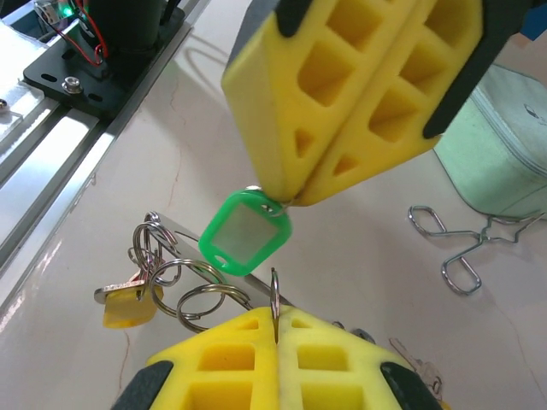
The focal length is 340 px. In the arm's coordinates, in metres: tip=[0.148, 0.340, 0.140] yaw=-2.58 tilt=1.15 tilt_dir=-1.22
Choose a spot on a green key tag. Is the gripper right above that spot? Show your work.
Green key tag: pixel (249, 226)
Spot straight below the gripper: (178, 387)
Gap right in the image ≈ -0.014 m (as if seen from straight overhead; perspective puts the point's pixel right of the landing spot)
Gap up in the image ≈ 0.022 m
Image right, in the arm's axes = (cos(yaw), sin(yaw)) = (cos(-2.58), sin(-2.58)) = (-0.846, -0.533)
Image up, in the arm's axes = (-sin(yaw), cos(yaw)) = (0.533, -0.846)
Move = gap right * image right + gap up * image up = -0.014 * (-0.846, -0.533) + 0.022 * (0.533, -0.846) = (0.024, -0.011) m
Target = tip + move = (0.148, 0.340) + (0.024, -0.011) = (0.172, 0.329) m
Length of the move = sqrt(0.024^2 + (-0.011)^2) = 0.026 m
Lined up (within 0.02 m)? 0.026 >= 0.02, so no
